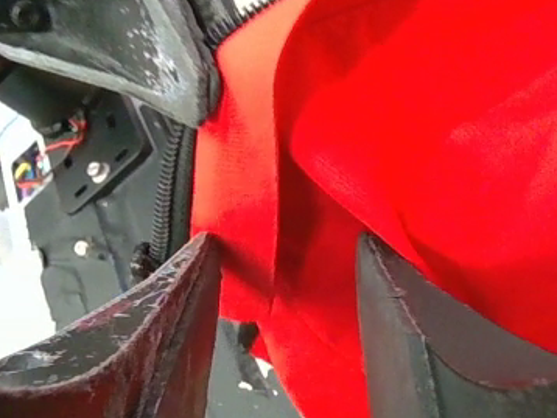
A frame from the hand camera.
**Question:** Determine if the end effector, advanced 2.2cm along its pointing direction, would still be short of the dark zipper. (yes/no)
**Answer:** no

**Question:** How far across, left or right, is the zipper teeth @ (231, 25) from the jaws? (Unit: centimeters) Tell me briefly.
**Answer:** Close to 1.1cm left.

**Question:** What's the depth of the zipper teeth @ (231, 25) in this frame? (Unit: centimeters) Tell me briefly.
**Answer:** I'd say 12.2cm.

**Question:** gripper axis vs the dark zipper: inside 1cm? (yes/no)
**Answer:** no

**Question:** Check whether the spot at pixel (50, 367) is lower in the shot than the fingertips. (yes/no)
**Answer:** Yes.

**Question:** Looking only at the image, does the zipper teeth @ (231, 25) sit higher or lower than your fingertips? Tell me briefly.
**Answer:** In the image, the zipper teeth @ (231, 25) appears higher than the fingertips.

